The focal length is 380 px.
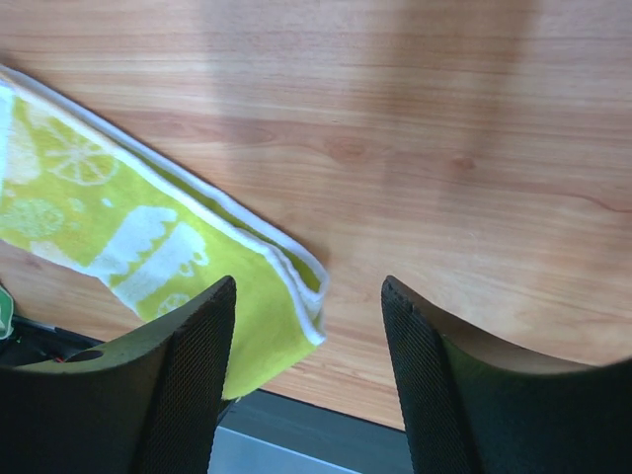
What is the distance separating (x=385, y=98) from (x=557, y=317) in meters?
0.140

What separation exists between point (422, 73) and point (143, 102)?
0.131m

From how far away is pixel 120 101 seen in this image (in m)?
0.189

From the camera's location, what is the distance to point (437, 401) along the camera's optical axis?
86 mm

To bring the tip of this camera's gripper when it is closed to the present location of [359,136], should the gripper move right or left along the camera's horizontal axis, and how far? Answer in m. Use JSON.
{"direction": "right", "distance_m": 0.021}

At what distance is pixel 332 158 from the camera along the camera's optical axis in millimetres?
172

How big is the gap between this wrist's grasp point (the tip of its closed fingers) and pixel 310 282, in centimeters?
6.7

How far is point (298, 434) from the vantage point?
396mm

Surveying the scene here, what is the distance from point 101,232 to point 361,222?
0.573ft

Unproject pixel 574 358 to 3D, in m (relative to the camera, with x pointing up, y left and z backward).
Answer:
(-0.067, -0.142, -0.204)

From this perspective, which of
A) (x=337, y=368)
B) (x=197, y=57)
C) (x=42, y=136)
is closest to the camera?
(x=197, y=57)

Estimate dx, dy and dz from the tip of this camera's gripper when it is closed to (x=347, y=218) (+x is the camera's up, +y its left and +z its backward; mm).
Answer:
(29, -19, -43)

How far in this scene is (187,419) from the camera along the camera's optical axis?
0.093m

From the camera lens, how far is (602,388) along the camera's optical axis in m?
0.042

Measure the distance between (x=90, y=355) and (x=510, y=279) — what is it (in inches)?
6.97

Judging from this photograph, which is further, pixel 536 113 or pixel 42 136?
pixel 42 136

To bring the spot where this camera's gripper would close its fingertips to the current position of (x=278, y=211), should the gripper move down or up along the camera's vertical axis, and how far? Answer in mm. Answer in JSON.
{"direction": "up", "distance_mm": 33}

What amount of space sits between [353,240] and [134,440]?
14.8 cm

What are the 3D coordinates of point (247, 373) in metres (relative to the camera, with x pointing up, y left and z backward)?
(-0.079, 0.037, -0.218)

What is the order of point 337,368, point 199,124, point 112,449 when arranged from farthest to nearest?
point 337,368, point 199,124, point 112,449

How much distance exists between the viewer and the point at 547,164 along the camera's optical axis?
14.3 cm

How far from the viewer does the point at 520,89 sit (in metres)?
0.130

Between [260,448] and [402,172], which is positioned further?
[260,448]

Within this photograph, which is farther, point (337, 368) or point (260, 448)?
point (260, 448)

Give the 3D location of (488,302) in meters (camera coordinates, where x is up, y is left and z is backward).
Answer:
(-0.035, -0.092, -0.198)

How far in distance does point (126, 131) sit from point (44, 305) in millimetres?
304

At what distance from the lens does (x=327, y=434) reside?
37.4cm
